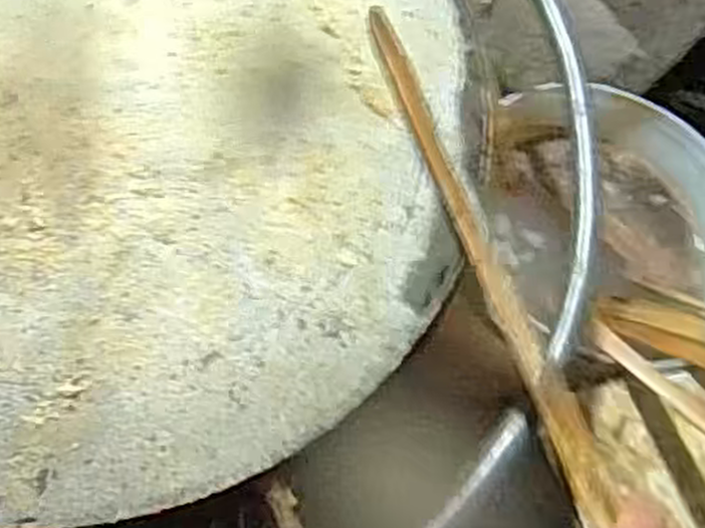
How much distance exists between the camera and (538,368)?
1.713ft

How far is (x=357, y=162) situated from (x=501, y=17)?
52.9cm

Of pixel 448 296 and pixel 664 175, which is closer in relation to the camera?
pixel 448 296

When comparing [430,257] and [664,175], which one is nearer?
[430,257]

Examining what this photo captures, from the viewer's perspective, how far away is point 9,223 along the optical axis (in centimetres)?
47.1

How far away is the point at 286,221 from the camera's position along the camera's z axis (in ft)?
1.724

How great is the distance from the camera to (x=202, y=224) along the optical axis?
506 millimetres

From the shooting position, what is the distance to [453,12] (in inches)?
24.43

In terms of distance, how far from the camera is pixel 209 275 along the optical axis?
0.497m

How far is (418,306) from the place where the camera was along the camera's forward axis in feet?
1.742

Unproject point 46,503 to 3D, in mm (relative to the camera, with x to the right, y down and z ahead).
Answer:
(-174, 136, 431)

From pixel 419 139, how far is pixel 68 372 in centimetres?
28.9

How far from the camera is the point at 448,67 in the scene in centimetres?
59.9

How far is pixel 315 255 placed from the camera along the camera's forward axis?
0.521m

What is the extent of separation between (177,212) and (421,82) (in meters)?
0.208

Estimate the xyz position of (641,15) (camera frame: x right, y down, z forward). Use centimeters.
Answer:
(30.3, -27.7, 92.3)

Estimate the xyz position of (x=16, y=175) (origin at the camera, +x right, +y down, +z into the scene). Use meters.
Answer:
(-0.225, -0.058, 0.483)

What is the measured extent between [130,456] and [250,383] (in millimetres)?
84

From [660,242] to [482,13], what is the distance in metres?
0.334

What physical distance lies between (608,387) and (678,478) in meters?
0.083
